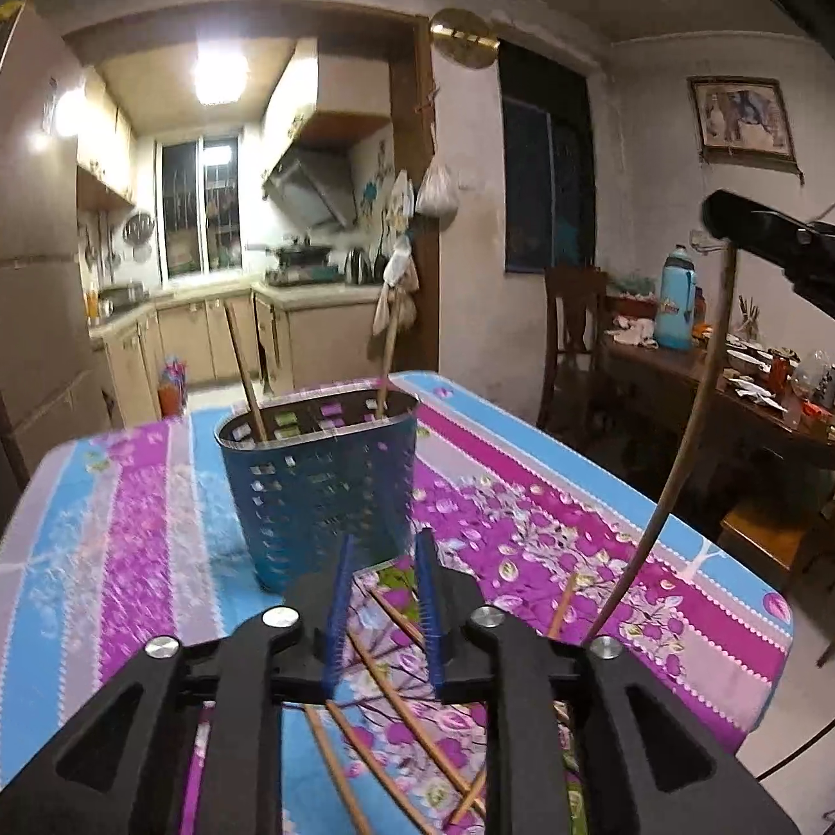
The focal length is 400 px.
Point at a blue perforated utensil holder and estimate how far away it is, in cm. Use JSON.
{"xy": [331, 474], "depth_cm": 26.9}
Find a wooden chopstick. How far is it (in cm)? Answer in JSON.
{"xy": [335, 769], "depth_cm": 17.2}
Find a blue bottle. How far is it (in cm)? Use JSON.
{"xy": [674, 317], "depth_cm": 98.4}
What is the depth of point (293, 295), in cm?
171.6
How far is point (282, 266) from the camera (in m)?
2.203
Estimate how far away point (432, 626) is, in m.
0.079
